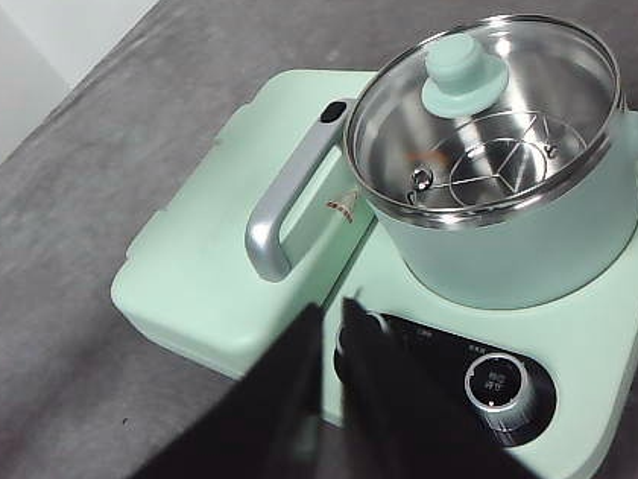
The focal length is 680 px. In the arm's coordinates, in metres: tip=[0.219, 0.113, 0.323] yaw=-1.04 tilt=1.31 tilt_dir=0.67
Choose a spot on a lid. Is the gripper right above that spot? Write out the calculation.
Lid: at (486, 117)
Going straight down, the gripper lands: below the picture
Error right in the picture ≈ 0.028 m
Error up in the picture ≈ 0.224 m
Picture right, in the arm's axes = (cos(yaw), sin(yaw)) = (cos(-1.04), sin(-1.04)) = (0.506, -0.862)
Picture up, in the arm's axes = (-sin(yaw), cos(yaw)) = (0.862, 0.506)
Move = error right × picture right + error up × picture up = 0.028 × (0.506, -0.862) + 0.224 × (0.862, 0.506) = (0.207, 0.089) m
Target = tip + move = (0.219, 0.113) + (0.207, 0.089) = (0.426, 0.202) m
Distance to move = √(0.207² + 0.089²) = 0.225 m
Lined up (within 0.02 m)? 0.225 ≥ 0.02, so no
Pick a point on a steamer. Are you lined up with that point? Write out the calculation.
Steamer: at (515, 239)
Going straight down, the gripper lands: below the picture
Error right in the picture ≈ 0.020 m
Error up in the picture ≈ 0.171 m
Picture right, in the arm's axes = (cos(yaw), sin(yaw)) = (cos(-1.04), sin(-1.04)) = (0.506, -0.862)
Picture up, in the arm's axes = (-sin(yaw), cos(yaw)) = (0.862, 0.506)
Move = error right × picture right + error up × picture up = 0.020 × (0.506, -0.862) + 0.171 × (0.862, 0.506) = (0.158, 0.069) m
Target = tip + move = (0.219, 0.113) + (0.158, 0.069) = (0.377, 0.182) m
Distance to move = √(0.158² + 0.069²) = 0.172 m
Lined up (within 0.02 m)? 0.172 ≥ 0.02, so no
